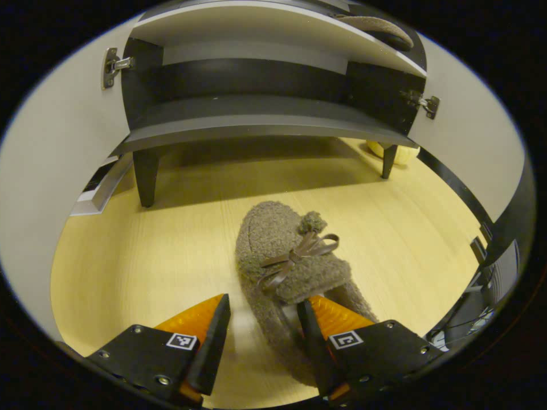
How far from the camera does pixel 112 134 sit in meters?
0.10

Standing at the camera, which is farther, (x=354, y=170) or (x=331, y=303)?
(x=354, y=170)

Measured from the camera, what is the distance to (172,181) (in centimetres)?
26.9

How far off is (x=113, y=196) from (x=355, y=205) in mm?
420

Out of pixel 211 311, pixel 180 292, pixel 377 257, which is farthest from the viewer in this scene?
pixel 377 257

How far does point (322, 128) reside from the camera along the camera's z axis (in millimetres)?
200

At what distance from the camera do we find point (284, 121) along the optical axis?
19.2 centimetres

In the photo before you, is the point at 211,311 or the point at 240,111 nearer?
the point at 211,311

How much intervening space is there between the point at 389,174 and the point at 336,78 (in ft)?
1.03

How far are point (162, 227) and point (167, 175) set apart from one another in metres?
0.13

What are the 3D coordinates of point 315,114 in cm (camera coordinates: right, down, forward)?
(6.7, -15.5, 24.0)

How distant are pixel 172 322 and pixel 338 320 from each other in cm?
10.3

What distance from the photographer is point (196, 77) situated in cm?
27.2

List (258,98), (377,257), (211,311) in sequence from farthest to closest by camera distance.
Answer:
(258,98) > (377,257) > (211,311)

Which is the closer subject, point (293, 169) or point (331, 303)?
point (331, 303)

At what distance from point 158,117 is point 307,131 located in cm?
20.2

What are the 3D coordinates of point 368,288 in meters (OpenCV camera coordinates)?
(0.116, 0.111, 0.174)

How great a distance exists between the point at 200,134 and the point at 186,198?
12.4 centimetres

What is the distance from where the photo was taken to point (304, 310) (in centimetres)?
10.6

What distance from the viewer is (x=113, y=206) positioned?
21.3cm

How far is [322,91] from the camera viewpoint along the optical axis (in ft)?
1.24

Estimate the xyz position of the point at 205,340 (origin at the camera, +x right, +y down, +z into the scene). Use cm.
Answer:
(-3.4, 8.3, 6.6)

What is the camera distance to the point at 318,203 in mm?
272
